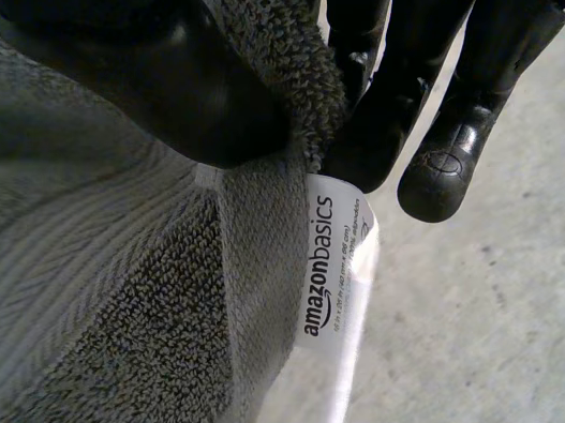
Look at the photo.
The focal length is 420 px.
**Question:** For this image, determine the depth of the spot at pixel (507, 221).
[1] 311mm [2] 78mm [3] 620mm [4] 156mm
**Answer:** 3

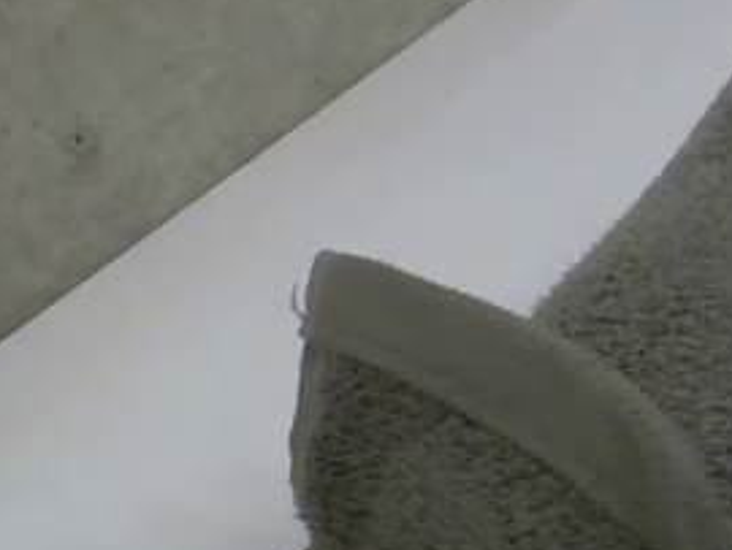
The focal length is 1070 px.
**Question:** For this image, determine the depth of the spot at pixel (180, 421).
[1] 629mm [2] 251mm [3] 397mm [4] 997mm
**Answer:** 3

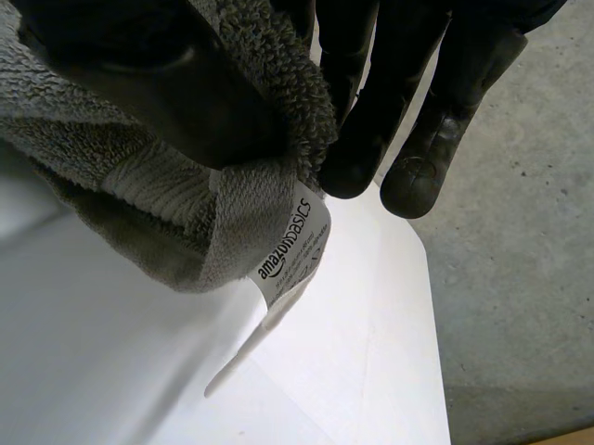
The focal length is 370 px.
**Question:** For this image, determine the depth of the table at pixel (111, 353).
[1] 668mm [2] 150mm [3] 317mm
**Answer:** 2

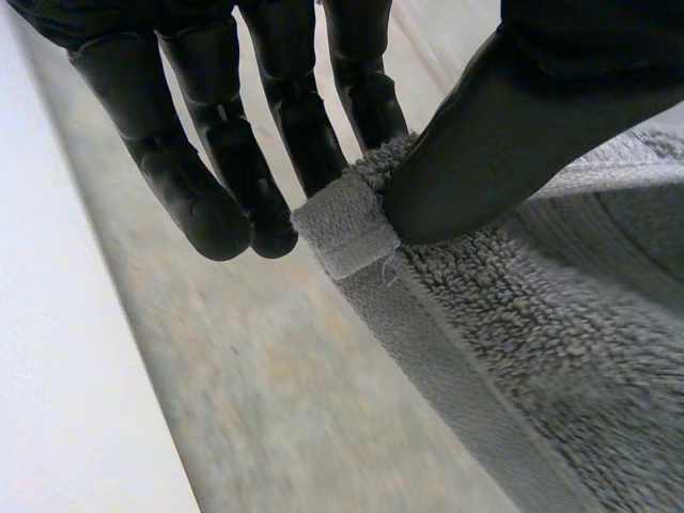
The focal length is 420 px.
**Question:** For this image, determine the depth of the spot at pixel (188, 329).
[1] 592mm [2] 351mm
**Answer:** 1

